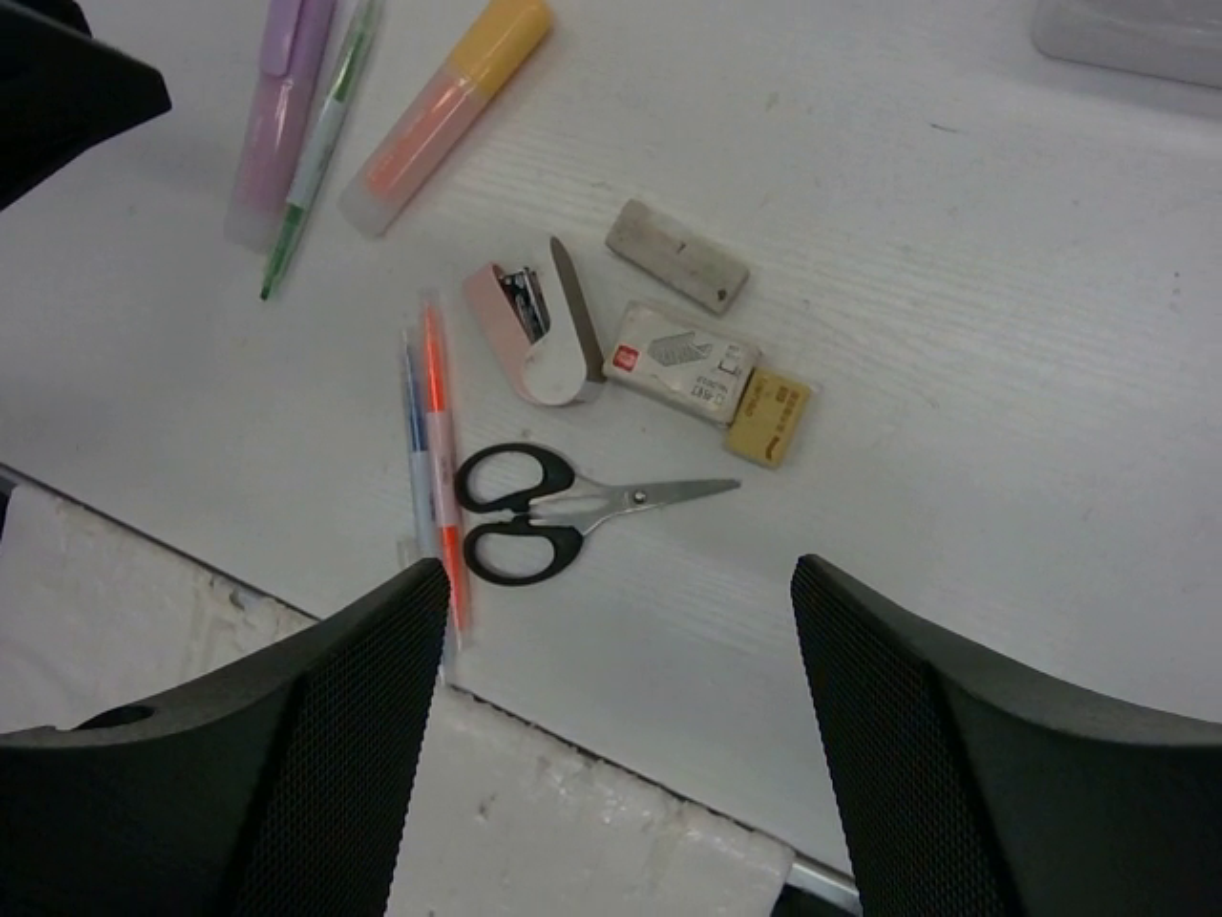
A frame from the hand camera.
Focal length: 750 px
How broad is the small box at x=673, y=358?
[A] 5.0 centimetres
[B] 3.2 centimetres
B
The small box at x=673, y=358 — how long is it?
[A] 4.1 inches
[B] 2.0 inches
B
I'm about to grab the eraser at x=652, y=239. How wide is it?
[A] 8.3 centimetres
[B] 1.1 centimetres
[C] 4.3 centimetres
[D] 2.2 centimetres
D
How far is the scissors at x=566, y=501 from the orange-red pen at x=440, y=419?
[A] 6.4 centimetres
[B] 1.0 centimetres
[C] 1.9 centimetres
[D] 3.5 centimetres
A
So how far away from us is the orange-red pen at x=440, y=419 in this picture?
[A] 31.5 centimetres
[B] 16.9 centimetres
A
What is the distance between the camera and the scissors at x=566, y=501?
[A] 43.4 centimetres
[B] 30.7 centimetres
B
